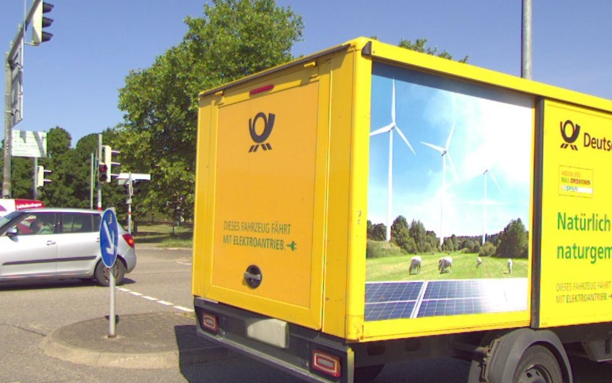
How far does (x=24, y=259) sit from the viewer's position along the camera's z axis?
1022cm

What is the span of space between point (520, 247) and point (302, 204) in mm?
1656

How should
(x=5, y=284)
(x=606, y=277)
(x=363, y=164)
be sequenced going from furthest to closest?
(x=5, y=284)
(x=606, y=277)
(x=363, y=164)

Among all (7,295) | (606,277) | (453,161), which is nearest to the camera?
(453,161)

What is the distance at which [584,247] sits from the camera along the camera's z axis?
4.29 meters

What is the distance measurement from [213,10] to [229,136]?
522mm

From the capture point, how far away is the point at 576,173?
4.26 m

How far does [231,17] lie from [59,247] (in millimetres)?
9192

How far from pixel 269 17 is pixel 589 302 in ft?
9.90

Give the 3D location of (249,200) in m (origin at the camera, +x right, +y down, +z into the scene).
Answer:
(-0.26, 0.04, 2.72)

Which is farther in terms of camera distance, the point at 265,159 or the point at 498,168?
the point at 498,168

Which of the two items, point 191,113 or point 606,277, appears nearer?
point 191,113

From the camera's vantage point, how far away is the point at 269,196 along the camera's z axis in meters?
2.77

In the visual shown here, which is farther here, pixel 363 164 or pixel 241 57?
pixel 363 164

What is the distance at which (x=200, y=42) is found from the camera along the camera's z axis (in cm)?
266

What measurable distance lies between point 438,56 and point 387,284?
47.8 inches

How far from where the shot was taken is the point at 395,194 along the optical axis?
10.8ft

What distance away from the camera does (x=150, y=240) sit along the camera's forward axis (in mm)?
2967

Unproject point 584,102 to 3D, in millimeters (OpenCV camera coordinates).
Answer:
(1856, -570, 4275)

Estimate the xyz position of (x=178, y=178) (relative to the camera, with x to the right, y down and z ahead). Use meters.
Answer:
(-0.60, -0.06, 2.77)

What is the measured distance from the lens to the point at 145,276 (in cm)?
296

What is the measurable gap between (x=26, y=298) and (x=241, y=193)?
7237 millimetres

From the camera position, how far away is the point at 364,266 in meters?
3.15
